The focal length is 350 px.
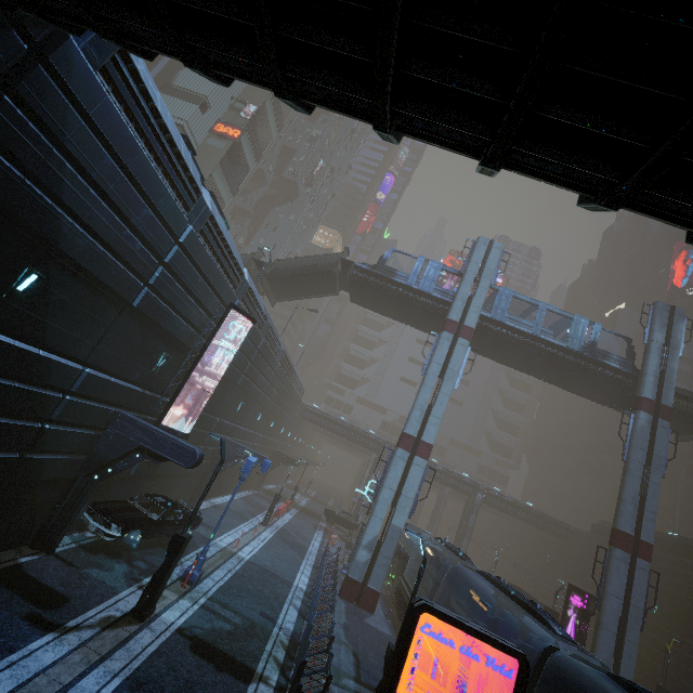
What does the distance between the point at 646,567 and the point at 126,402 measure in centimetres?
2927

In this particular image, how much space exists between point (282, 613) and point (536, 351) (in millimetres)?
23609

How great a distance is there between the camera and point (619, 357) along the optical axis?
26.1 metres

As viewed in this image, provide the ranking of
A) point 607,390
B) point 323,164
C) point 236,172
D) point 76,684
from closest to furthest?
point 76,684 → point 607,390 → point 236,172 → point 323,164

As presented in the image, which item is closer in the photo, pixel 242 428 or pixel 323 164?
pixel 242 428

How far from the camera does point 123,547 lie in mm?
14289

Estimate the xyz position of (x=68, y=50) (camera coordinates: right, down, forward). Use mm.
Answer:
(-5730, -6110, 7148)

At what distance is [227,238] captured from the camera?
16.4m

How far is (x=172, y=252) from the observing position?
12.4 m

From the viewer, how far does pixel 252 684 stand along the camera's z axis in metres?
10.1

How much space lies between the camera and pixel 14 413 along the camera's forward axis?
9.20 metres

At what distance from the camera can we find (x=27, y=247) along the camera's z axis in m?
8.10

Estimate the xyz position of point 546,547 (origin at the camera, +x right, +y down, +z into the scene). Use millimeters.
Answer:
(28414, 28568, 49281)

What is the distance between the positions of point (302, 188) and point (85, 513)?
2162 inches

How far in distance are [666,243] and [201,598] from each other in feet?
316

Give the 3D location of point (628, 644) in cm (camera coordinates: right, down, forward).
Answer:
(1571, 1661, 1930)

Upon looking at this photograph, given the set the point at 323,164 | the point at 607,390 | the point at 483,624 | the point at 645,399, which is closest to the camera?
the point at 483,624

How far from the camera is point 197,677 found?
9469 millimetres

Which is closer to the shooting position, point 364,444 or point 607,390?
point 607,390

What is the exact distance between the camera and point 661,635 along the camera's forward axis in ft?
98.3

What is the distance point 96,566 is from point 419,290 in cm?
2425

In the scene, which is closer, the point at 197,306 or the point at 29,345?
the point at 29,345

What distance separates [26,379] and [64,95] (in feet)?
22.8
